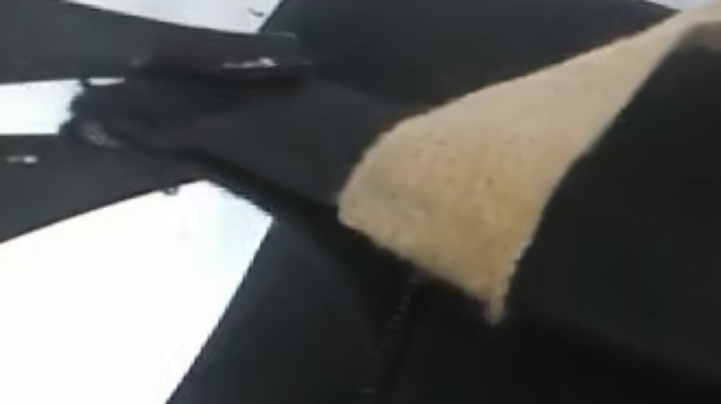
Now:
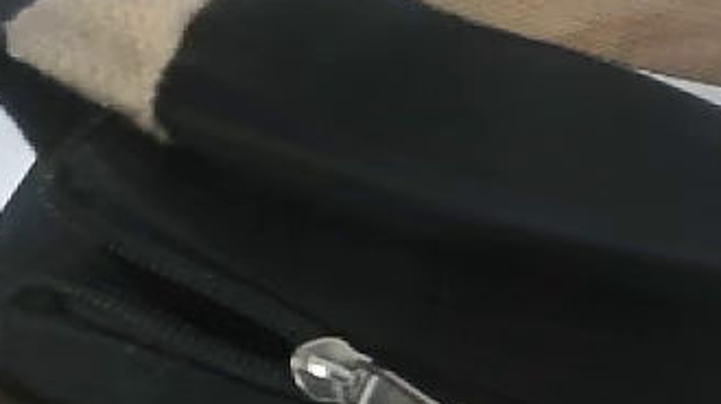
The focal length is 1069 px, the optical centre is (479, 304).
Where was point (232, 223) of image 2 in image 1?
out of view
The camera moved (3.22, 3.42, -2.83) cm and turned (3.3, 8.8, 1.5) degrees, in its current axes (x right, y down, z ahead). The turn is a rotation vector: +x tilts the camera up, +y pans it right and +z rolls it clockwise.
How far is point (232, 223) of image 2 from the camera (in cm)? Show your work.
Match in image 1: out of view, so can't triangulate
Depth ≈ 16.6 cm
